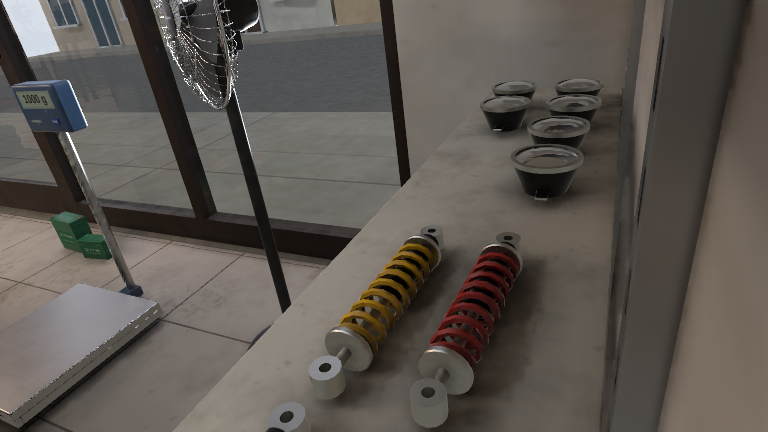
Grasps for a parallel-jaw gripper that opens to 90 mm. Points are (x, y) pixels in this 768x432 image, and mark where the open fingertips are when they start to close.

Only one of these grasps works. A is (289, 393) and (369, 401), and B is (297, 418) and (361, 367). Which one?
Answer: A

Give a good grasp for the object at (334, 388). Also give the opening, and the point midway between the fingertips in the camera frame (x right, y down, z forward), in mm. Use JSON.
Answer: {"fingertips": [[303, 383], [360, 395]], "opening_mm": 51, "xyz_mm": [-42, 138, 372]}

